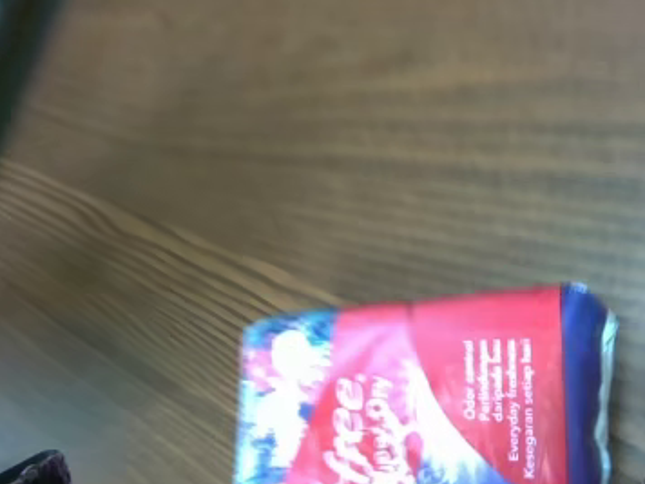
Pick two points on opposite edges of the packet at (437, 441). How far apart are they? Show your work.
Real size ~ 12.0 cm
Endpoints: (238, 441), (607, 441)
Apparent size = 607 - 238 = 369 px
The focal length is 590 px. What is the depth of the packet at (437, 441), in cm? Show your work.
Depth = focal length * real size / apparent size = 590 * 12.0 / 369 = 19.2 cm
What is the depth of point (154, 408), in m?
0.30
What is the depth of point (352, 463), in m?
0.18
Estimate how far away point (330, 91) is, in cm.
29.4
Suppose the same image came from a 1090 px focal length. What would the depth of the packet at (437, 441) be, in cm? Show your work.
Depth = focal length * real size / apparent size = 1090 * 12.0 / 369 = 35.4 cm
